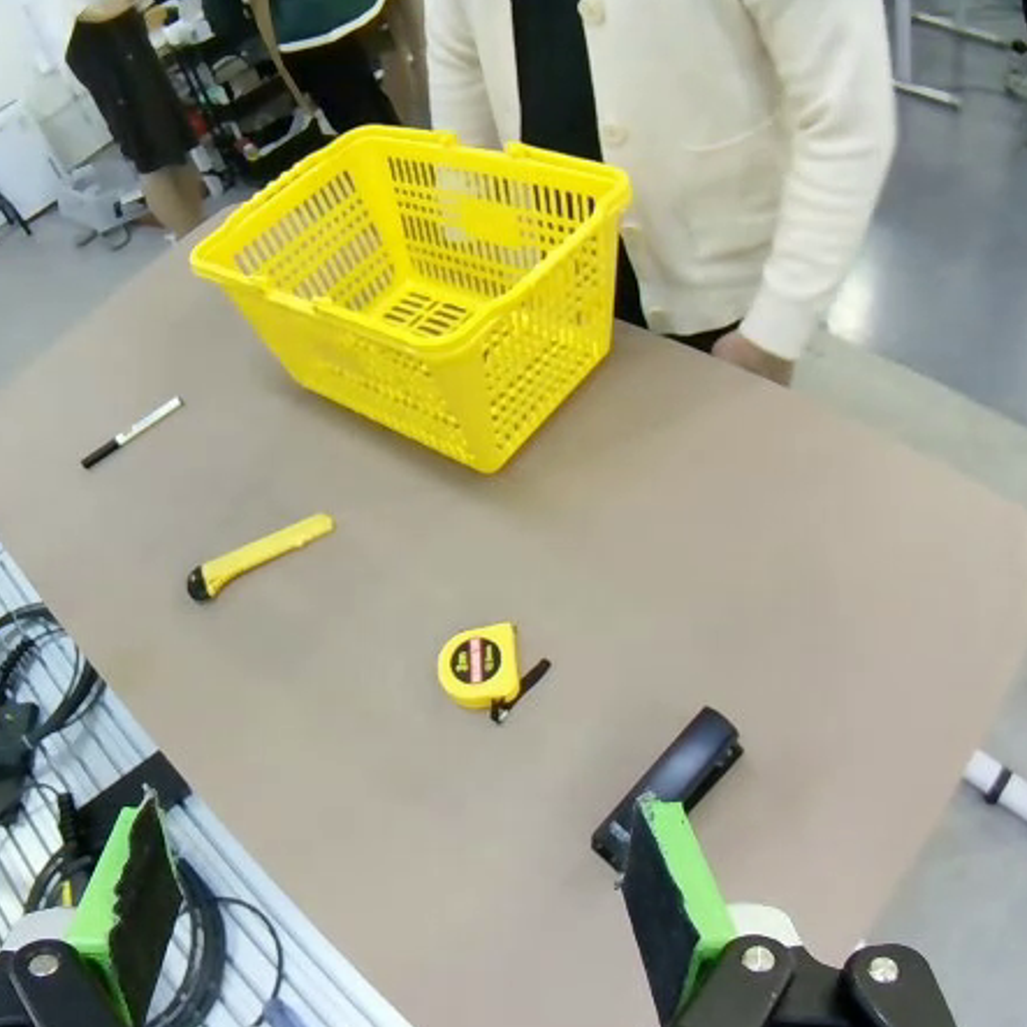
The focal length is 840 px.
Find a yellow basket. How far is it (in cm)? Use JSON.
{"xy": [425, 277], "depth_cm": 90.4}
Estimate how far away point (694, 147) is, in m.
0.688
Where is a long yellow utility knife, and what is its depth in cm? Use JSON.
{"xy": [209, 578], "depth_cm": 74.5}
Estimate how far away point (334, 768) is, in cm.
61.8
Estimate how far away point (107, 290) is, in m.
3.040
